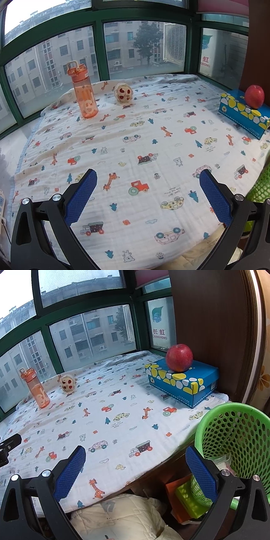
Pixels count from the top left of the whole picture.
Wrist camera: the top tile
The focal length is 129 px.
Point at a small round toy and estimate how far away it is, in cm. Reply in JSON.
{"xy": [123, 94], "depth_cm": 50.7}
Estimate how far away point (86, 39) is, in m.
0.466
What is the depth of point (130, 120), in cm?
45.3
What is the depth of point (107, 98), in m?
0.601
